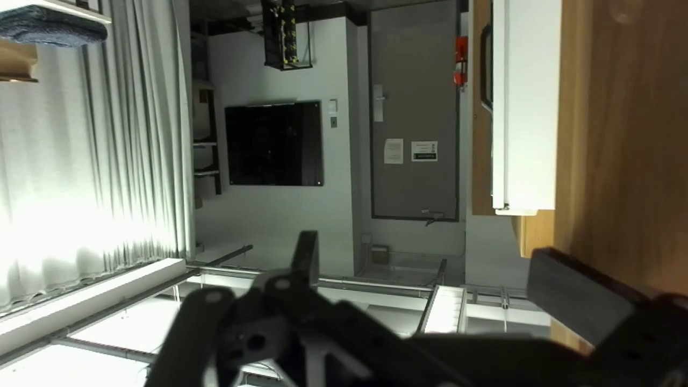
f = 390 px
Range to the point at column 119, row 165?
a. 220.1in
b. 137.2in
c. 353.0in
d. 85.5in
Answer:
b. 137.2in
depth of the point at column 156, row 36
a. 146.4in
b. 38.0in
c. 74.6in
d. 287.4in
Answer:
a. 146.4in
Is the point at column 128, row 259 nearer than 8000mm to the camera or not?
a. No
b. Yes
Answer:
b. Yes
